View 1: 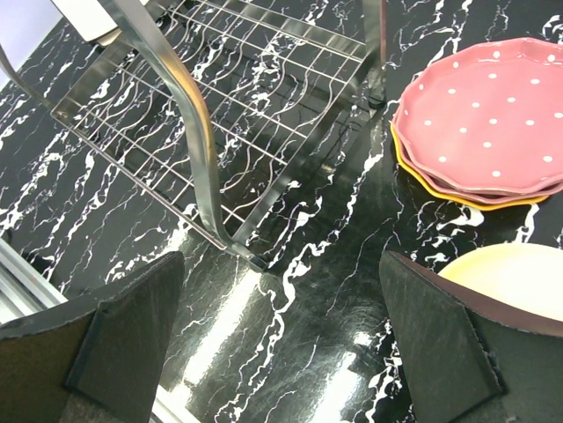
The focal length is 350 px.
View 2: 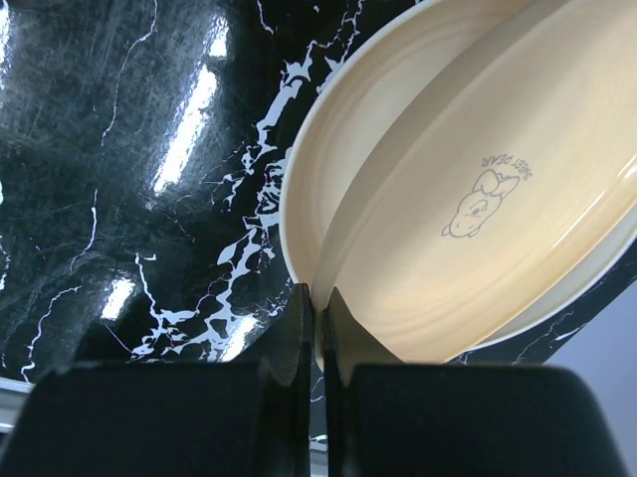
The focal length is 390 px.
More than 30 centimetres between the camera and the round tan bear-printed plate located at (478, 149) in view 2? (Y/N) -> N
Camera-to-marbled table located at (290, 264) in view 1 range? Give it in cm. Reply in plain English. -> The distance between the lens and the marbled table located at (290, 264) in view 1 is 40.7 centimetres.
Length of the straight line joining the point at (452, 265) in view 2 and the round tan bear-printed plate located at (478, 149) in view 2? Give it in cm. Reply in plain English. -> In the real scene, the point at (452, 265) in view 2 and the round tan bear-printed plate located at (478, 149) in view 2 are separated by 6.1 centimetres, point to point.
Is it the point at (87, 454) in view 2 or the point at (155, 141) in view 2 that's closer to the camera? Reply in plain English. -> Checking the point at (87, 454) in view 2 against the point at (155, 141) in view 2, the one with less depth is the point at (87, 454) in view 2.
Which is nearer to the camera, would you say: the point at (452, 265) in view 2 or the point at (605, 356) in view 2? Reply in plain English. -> When the point at (452, 265) in view 2 and the point at (605, 356) in view 2 are compared by distance to the camera, the closer is the point at (452, 265) in view 2.
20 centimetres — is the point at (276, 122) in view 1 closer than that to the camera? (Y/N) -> N
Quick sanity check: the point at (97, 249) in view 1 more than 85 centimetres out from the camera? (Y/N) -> N
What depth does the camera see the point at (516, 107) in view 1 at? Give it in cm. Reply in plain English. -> The point at (516, 107) in view 1 has a depth from the camera of 35.1 centimetres.
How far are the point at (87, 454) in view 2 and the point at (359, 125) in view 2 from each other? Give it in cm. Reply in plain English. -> The 3D distance between the point at (87, 454) in view 2 and the point at (359, 125) in view 2 comes to 17.4 centimetres.
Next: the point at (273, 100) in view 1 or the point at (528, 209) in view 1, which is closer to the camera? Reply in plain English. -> Out of the point at (273, 100) in view 1 and the point at (528, 209) in view 1, closest to the camera is the point at (528, 209) in view 1.
